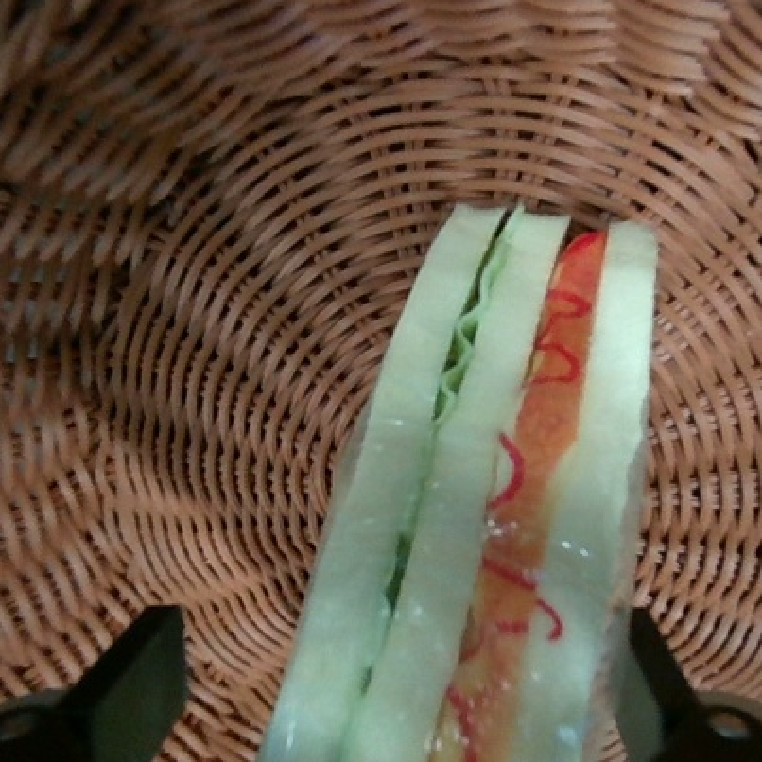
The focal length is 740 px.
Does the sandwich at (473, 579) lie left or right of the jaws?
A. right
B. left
A
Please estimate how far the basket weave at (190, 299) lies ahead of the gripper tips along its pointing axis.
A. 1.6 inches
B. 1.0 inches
A
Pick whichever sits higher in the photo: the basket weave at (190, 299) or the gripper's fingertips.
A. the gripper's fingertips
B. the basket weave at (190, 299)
B
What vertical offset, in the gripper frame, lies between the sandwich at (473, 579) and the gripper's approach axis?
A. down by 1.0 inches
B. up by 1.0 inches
B
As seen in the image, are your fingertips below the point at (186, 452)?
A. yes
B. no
A
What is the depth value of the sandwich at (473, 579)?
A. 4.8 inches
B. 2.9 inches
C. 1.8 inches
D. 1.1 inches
A
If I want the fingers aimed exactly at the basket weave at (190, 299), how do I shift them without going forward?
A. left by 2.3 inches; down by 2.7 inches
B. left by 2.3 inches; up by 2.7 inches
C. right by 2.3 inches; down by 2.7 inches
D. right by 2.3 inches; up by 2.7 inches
B
